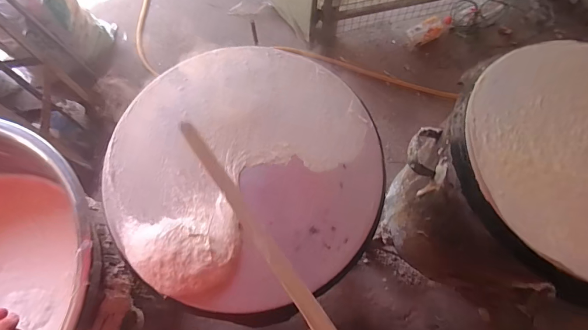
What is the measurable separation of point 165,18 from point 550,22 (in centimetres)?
199.7

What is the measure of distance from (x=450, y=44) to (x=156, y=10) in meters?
1.515

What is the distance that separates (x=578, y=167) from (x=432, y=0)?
4.698ft

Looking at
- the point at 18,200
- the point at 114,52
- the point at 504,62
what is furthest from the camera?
the point at 114,52

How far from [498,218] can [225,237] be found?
1.227ft

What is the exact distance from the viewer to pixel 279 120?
48.4cm

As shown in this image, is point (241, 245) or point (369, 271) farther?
point (369, 271)

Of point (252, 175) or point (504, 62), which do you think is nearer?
point (252, 175)

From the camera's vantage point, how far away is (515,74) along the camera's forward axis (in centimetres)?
53.6

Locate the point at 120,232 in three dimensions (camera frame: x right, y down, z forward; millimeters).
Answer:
(-226, 87, 429)

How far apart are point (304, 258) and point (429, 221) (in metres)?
0.378

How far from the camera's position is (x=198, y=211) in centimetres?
43.5

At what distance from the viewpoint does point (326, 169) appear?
462 mm

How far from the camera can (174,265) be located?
39.4 centimetres

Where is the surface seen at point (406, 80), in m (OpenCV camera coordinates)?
(0.544, -0.408, 1.604)

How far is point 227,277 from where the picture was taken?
0.411 m

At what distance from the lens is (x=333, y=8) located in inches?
58.11

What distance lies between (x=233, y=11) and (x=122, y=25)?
0.568 meters

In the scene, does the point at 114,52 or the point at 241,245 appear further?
the point at 114,52

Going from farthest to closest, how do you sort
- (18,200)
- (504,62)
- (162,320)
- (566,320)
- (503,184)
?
1. (162,320)
2. (566,320)
3. (18,200)
4. (504,62)
5. (503,184)

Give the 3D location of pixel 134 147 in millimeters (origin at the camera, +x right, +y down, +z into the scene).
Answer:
(-225, -24, 464)

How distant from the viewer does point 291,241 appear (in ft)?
1.413

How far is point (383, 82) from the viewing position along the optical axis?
5.262 feet
